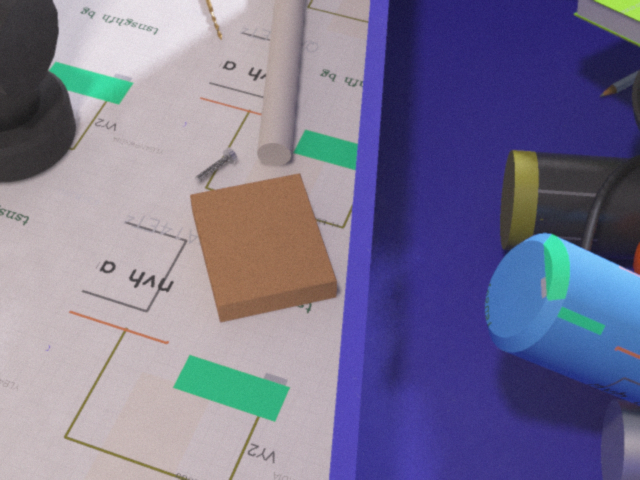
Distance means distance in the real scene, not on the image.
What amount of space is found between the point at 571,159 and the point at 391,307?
153 mm

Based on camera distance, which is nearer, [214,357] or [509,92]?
[214,357]

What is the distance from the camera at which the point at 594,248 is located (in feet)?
2.291

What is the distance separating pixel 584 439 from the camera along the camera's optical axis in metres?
0.647

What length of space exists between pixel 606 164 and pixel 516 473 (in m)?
0.210

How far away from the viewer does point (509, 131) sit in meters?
0.804

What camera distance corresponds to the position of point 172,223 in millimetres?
750

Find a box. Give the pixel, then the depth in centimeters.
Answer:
(262,247), 71.2 centimeters

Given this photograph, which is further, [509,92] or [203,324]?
[509,92]

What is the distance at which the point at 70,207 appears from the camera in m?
0.758

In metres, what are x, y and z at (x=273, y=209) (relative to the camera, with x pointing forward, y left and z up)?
(0.732, 0.032, 0.021)

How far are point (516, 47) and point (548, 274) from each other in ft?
1.246

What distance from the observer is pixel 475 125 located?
2.650 feet

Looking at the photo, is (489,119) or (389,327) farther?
(489,119)

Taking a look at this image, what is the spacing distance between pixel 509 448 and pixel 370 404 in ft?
0.290

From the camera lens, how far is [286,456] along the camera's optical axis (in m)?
0.641

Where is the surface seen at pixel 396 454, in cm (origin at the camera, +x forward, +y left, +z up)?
(64.0, -4.6, -12.9)

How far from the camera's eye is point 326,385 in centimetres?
67.2
